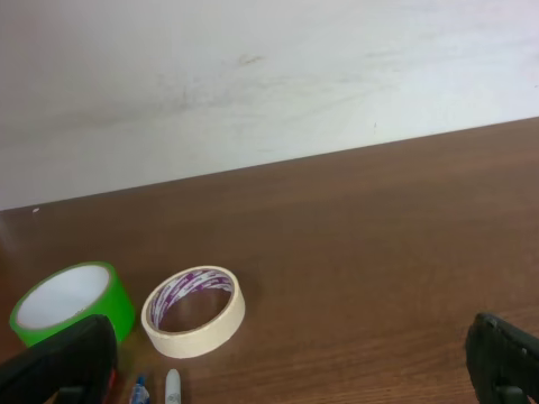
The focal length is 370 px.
(1) Is the width of the whitish tape roll at (x=186, y=343) over 14 centimeters? Reply YES or NO.
Solution: NO
(2) In the photo, does the green tape roll at (x=82, y=292) lie right or left of the whitish tape roll at (x=186, y=343)?
Solution: Left
